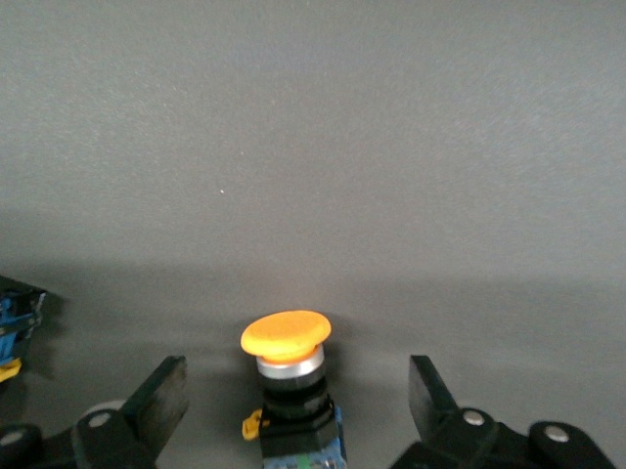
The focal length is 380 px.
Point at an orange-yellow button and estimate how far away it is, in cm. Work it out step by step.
Location: (288, 336)
Edges: (240, 340), (329, 333)
Apparent span = √((329 − 240)² + (340 − 333)²) = 89 px
True span ≈ 3.8 cm
Depth = focal length × true span / apparent span = 380 × 3.8 / 89 = 16.2 cm
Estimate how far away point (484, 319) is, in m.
0.184
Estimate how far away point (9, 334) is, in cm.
16.5
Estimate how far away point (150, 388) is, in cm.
12.4
